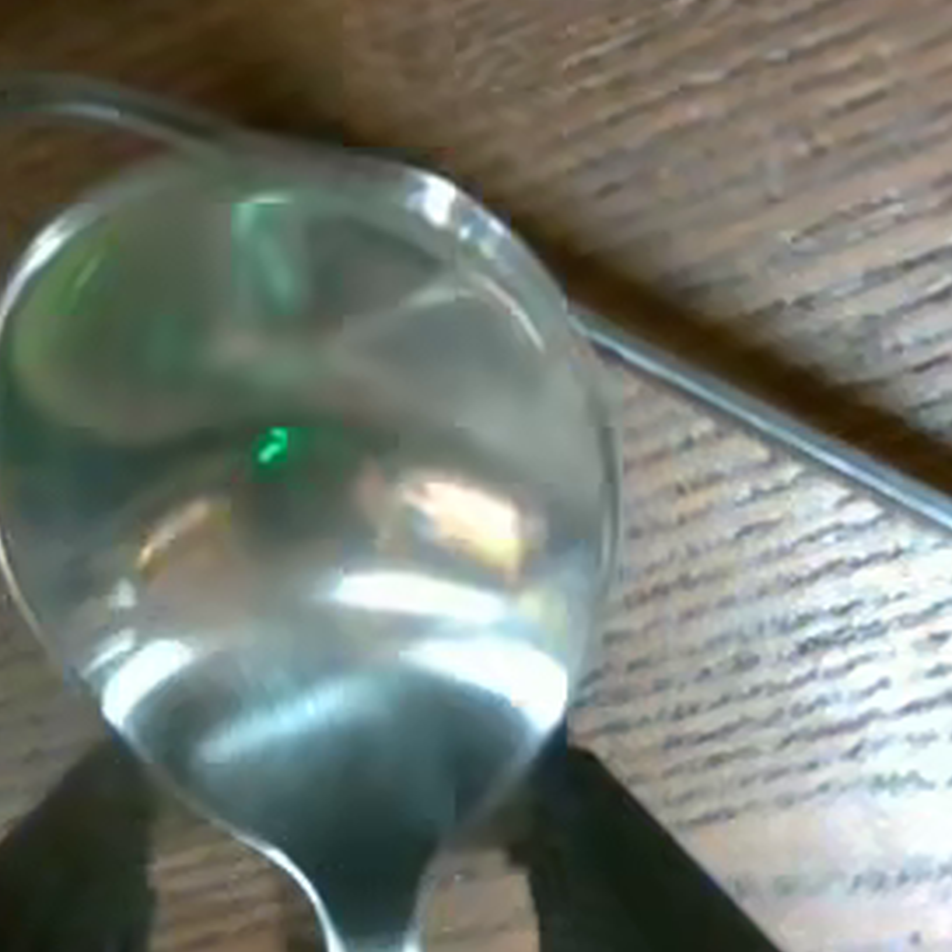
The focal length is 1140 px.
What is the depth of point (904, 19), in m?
0.077
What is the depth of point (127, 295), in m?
0.078
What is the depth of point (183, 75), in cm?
7.7
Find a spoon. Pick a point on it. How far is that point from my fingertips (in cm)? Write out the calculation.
Where the fingertips would meet: at (330, 797), depth ≈ 9.5 cm
Spoon: at (288, 512), depth ≈ 8.3 cm
Ahead = object depth - fingertip depth = 8.3 - 9.5 = -1.2 cm
Right of the fingertips ≈ -0.3 cm
Down from the fingertips ≈ -2.5 cm
Distance = √(ahead² + right² + down²) = √((-1.2)² + (-0.3)² + (-2.5)²) = 2.8 cm
